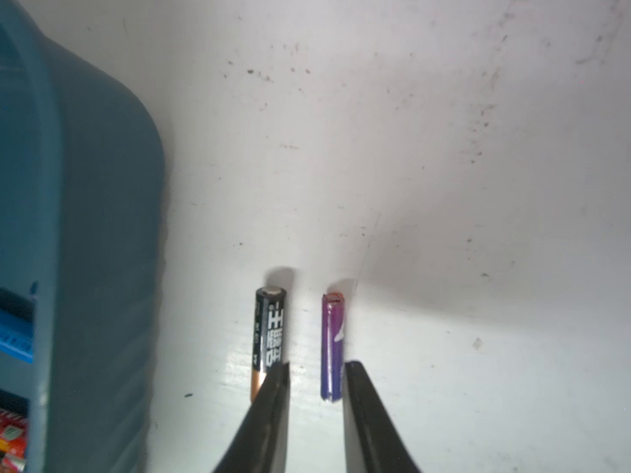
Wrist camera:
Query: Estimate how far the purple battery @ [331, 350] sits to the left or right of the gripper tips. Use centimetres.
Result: 0.9 centimetres right
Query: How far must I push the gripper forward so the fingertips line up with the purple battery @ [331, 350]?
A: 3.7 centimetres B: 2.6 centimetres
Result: B
